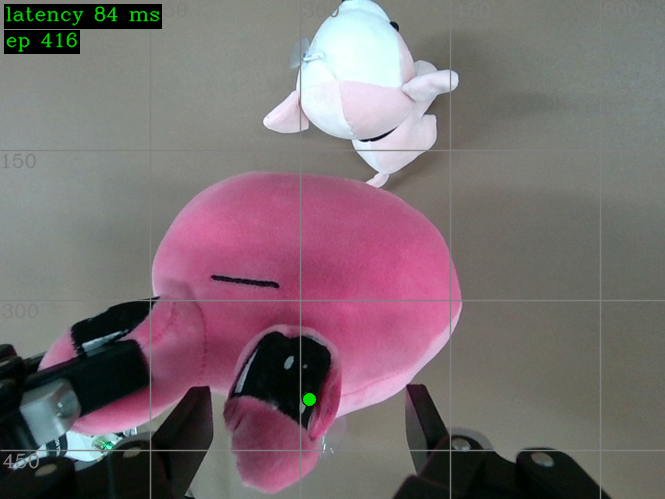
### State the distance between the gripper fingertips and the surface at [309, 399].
About 0.1 cm

